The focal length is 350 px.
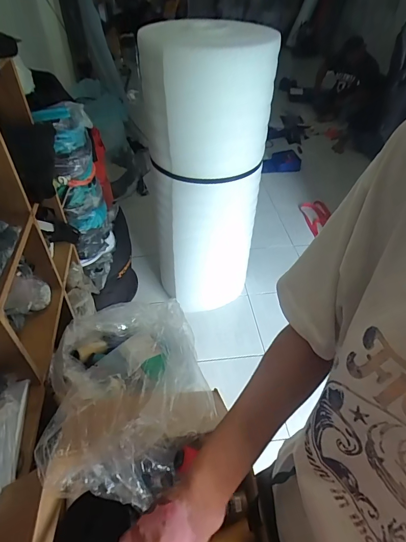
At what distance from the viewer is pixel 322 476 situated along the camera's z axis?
344 mm

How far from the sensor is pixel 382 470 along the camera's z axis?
29.0 cm

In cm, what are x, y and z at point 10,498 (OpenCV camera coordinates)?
(-36.2, 42.8, 65.7)

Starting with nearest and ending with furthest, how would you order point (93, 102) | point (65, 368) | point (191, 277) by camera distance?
point (65, 368) → point (191, 277) → point (93, 102)

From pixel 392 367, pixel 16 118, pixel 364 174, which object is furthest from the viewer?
pixel 16 118

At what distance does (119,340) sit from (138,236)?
4.240 ft

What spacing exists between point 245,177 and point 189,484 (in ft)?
4.099

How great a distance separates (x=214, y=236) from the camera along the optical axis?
1.590m

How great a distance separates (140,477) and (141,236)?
1736 millimetres

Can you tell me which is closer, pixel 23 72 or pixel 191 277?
pixel 23 72

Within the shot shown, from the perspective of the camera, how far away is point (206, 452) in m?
0.346

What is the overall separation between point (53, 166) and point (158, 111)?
419mm

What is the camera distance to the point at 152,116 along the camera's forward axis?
1247 millimetres

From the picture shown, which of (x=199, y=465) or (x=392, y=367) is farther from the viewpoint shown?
(x=199, y=465)

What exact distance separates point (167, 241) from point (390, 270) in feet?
4.830

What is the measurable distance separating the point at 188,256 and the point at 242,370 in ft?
1.965

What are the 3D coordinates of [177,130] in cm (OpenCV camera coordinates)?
(-9.9, -53.9, 133.7)

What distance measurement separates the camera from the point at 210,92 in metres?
1.216

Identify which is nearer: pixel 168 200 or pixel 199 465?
pixel 199 465

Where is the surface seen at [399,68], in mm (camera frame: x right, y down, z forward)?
(756, -779, 1344)

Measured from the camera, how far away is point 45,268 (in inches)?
41.31

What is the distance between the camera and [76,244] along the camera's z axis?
141.8 cm

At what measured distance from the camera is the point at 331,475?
33.7 centimetres
